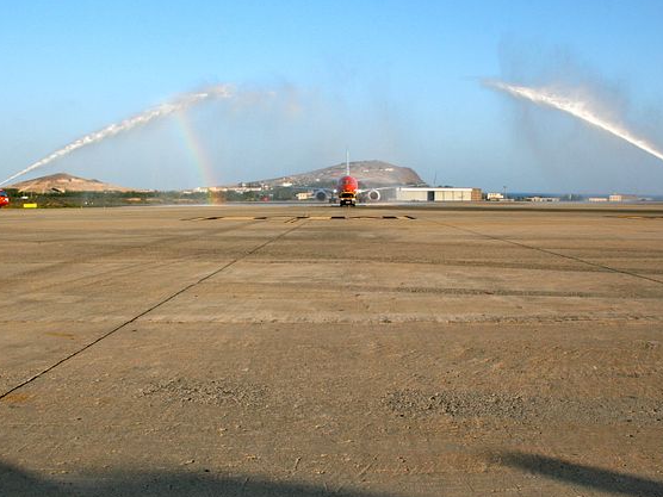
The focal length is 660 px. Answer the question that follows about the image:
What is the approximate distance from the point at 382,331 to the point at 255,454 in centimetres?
403

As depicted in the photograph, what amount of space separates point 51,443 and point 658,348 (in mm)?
6188

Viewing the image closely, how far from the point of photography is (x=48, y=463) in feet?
14.4

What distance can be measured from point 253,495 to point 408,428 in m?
1.46

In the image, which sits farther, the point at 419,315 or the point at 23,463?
the point at 419,315

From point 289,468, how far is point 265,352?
10.3ft

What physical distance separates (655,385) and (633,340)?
192cm

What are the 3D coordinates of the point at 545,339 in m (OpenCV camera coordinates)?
(2.57, 1.09, 7.88)

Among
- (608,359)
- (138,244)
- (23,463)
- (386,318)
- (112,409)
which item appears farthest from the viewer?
(138,244)

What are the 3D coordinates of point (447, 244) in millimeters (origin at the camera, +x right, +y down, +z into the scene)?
(3747, -114, 21203)

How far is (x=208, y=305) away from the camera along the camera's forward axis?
10.3m

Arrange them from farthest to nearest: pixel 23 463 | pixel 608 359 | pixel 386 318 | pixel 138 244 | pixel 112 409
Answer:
1. pixel 138 244
2. pixel 386 318
3. pixel 608 359
4. pixel 112 409
5. pixel 23 463

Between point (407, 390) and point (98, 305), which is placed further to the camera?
point (98, 305)

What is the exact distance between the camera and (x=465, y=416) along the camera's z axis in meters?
5.20

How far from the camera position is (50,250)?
1968 centimetres

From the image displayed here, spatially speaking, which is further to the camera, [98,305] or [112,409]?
[98,305]

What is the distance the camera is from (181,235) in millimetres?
26127

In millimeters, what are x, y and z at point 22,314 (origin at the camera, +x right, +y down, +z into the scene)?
(-4455, 944, 9752)

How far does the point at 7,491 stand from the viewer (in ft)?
13.2

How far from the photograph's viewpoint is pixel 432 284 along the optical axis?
1249cm

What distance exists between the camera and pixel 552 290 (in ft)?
38.4

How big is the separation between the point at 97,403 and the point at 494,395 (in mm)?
3353

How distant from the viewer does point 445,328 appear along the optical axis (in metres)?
8.53
